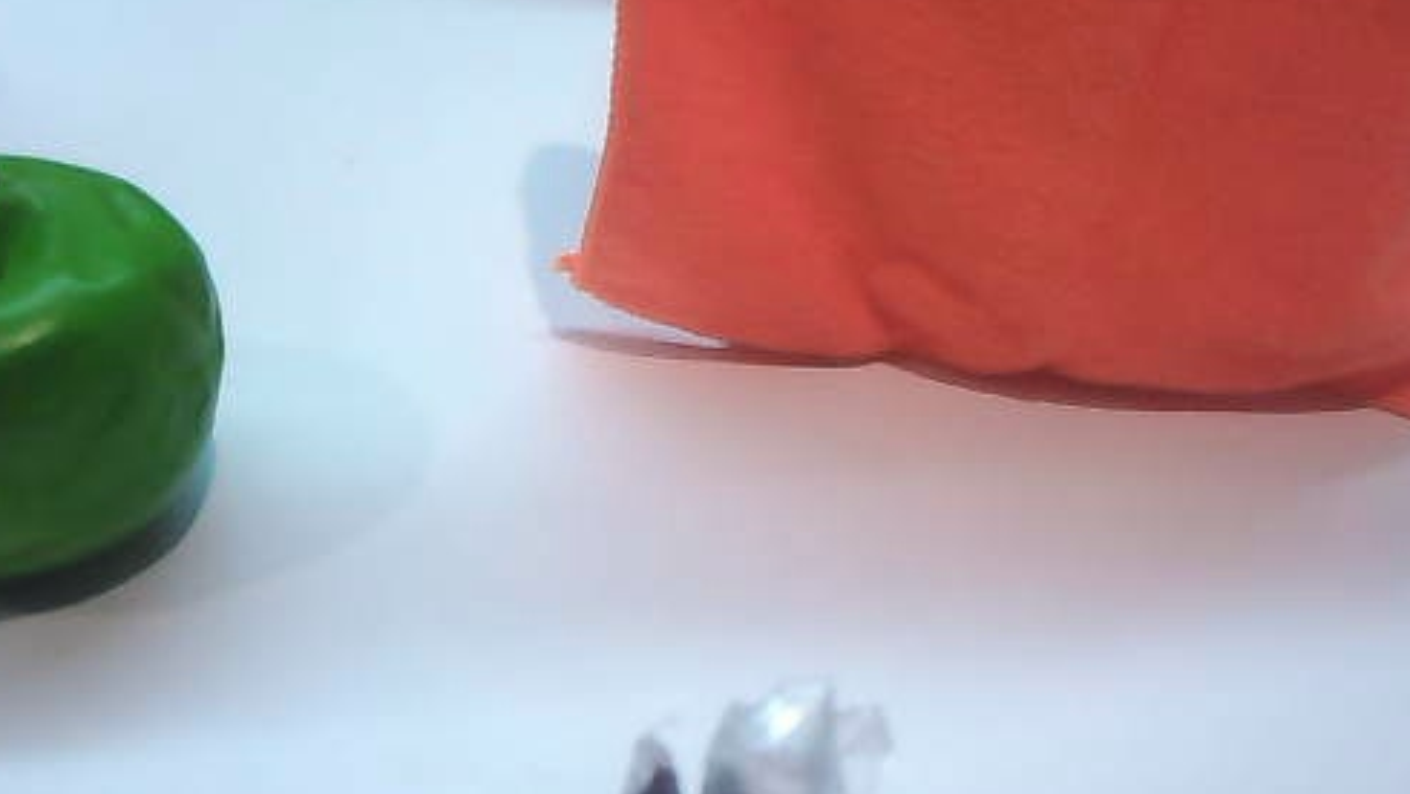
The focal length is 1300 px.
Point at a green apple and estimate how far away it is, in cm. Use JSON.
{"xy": [47, 375], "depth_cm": 22.9}
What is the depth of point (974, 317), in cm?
37.1
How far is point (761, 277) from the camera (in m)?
0.352
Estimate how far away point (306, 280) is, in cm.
35.7
